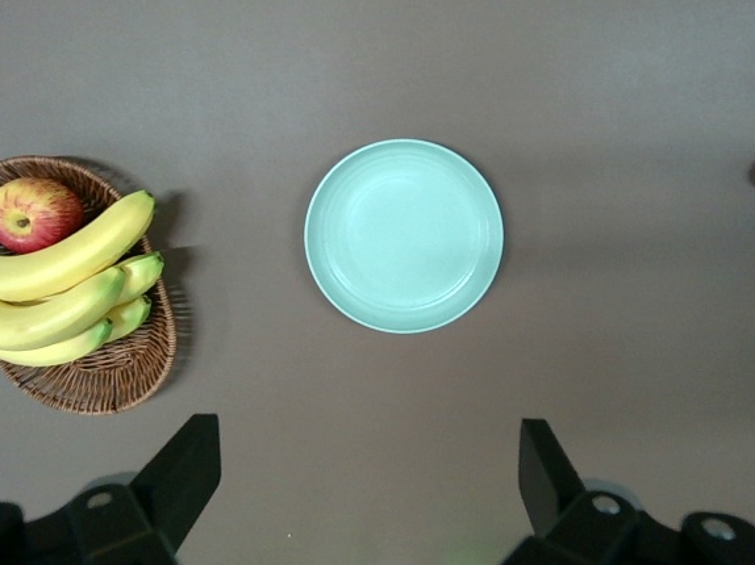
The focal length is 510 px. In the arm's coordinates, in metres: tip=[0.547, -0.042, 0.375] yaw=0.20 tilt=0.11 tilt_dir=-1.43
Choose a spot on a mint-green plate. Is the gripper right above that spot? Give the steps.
Mint-green plate: at (403, 222)
Going straight down, the gripper lands at: (394, 242)
Error right in the image ≈ 0.009 m
Error up in the image ≈ 0.021 m
Image right, in the arm's axes = (cos(yaw), sin(yaw)) = (cos(0.20), sin(0.20)) = (0.980, 0.199)
Image up, in the arm's axes = (-sin(yaw), cos(yaw)) = (-0.199, 0.980)
Move = error right × image right + error up × image up = 0.009 × (0.980, 0.199) + 0.021 × (-0.199, 0.980) = (0.005, 0.022) m
Goal = tip + move = (0.547, -0.042) + (0.005, 0.022) = (0.552, -0.020) m
Distance to move = √(0.005² + 0.022²) = 0.023 m
Lined up (within 0.02 m)? 0.023 ≥ 0.02, so no
